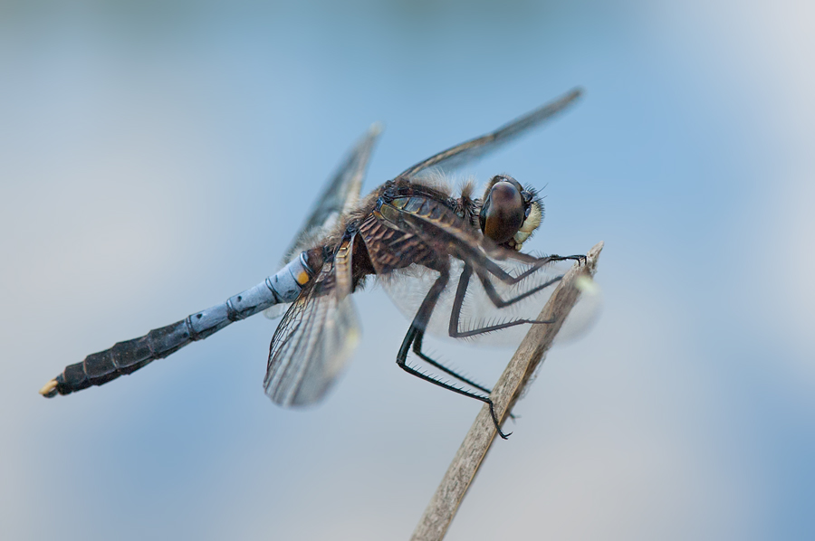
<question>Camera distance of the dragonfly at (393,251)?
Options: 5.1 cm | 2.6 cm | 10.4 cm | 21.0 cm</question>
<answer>5.1 cm</answer>
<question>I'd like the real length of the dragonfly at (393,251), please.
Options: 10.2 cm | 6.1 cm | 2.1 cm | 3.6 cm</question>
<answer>3.6 cm</answer>
